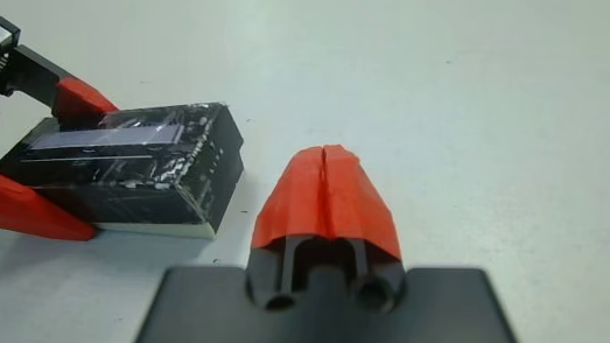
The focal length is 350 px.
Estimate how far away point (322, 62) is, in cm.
23.0
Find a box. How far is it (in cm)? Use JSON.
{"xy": [151, 169], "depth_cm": 12.5}
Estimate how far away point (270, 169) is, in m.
0.167
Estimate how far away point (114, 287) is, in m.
0.132
